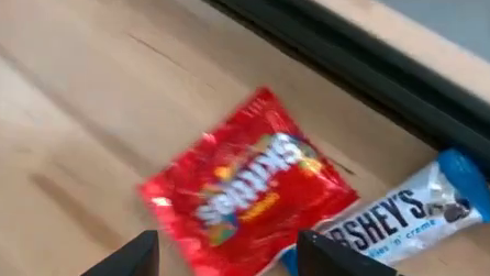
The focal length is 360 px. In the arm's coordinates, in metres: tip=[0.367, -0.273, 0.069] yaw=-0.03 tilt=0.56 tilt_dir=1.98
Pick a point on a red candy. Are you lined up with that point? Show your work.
Red candy: pixel (249, 195)
Spot straight below the gripper: (255, 241)
Offset right in the image ≈ -0.002 m
Offset up in the image ≈ 0.022 m
Image right, in the arm's axes = (cos(yaw), sin(yaw)) = (cos(-0.03), sin(-0.03)) = (1.000, -0.030)
Image up, in the arm's axes = (-sin(yaw), cos(yaw)) = (0.030, 1.000)
Move = offset right × image right + offset up × image up = -0.002 × (1.000, -0.030) + 0.022 × (0.030, 1.000) = (-0.001, 0.022) m
New position = tip + move = (0.367, -0.273) + (-0.001, 0.022) = (0.366, -0.251) m
Length of the move = √((-0.001)² + 0.022²) = 0.022 m
Lined up (within 0.02 m)? 0.022 ≥ 0.02, so no
